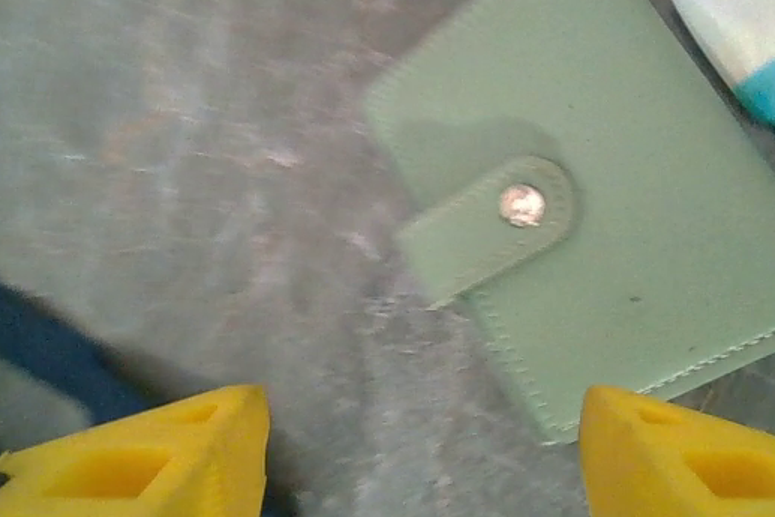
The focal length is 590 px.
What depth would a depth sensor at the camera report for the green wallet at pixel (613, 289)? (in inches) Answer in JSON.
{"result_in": 5.1}
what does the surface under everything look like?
mottled grey, a bit like stone
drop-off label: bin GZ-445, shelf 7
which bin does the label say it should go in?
it should go in bin GZ-445.
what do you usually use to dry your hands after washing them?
a towel
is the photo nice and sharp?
no, it's a bit soft and grainy
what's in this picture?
a pale green wallet or notebook-style case with a snap strap lies on a mottled grey surface, with two yellow gripper fingers at the bottom and parts of a dark blue item and a white and teal item at the edges.
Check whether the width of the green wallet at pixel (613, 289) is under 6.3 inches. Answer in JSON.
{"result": true}
